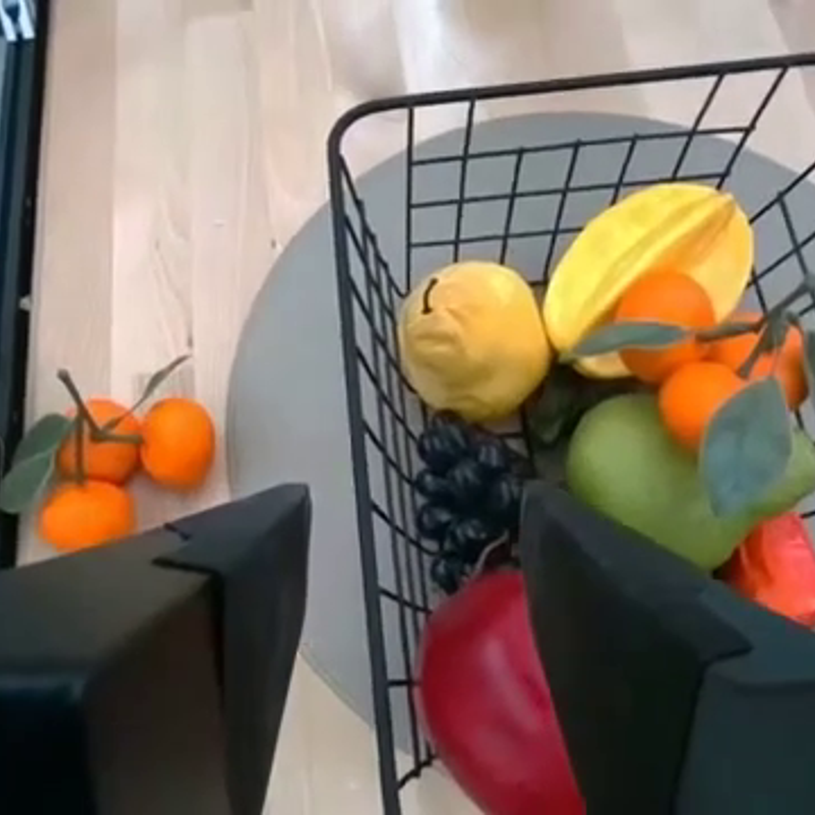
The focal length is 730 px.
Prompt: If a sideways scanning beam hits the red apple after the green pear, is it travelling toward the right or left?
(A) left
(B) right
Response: A

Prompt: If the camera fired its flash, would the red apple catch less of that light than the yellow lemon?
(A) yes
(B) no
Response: B

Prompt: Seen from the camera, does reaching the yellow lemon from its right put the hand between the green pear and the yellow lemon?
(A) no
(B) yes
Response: B

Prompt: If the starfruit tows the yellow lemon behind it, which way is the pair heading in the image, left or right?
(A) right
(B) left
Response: A

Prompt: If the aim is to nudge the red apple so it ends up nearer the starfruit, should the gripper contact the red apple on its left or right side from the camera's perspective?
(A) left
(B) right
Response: A

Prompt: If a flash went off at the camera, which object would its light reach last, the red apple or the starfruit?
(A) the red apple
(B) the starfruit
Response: B

